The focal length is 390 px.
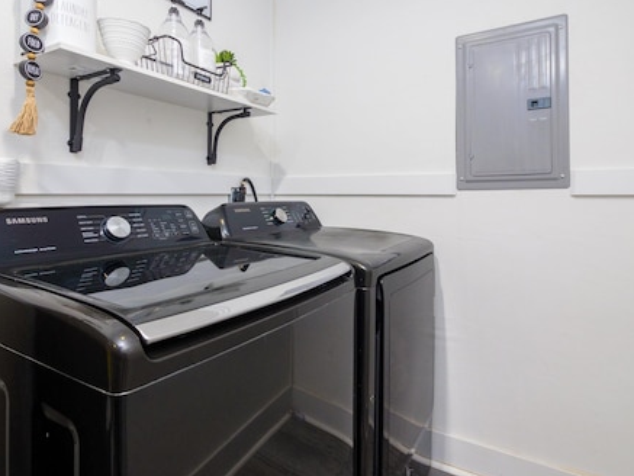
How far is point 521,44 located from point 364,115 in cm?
69

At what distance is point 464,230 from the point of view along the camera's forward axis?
164 cm

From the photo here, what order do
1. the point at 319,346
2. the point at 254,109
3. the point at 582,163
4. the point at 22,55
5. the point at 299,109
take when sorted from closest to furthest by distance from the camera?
the point at 319,346, the point at 22,55, the point at 582,163, the point at 254,109, the point at 299,109

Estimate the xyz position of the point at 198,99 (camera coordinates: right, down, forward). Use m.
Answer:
(-0.47, -0.55, 1.49)

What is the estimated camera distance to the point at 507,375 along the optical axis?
63.6 inches

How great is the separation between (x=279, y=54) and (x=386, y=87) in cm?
67

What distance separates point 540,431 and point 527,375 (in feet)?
0.69

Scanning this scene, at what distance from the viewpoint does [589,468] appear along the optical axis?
1508 millimetres

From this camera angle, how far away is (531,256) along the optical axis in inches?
59.9

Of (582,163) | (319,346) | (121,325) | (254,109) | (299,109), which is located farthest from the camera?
(299,109)

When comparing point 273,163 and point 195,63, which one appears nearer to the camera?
point 195,63

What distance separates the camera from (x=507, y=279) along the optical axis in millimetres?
1575

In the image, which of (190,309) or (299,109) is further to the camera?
(299,109)

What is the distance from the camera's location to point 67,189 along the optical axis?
1226 millimetres

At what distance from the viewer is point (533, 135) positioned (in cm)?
146

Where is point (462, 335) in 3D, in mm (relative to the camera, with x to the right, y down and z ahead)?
(601, 395, 1681)

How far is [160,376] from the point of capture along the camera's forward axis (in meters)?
0.56

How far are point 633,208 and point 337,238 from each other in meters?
1.02

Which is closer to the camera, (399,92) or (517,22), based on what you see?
(517,22)

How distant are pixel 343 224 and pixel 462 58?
2.95 ft

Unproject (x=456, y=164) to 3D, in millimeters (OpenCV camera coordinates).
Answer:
(583, -314, 1624)

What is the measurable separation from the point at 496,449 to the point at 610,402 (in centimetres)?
46

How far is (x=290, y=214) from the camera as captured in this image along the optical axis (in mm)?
1723
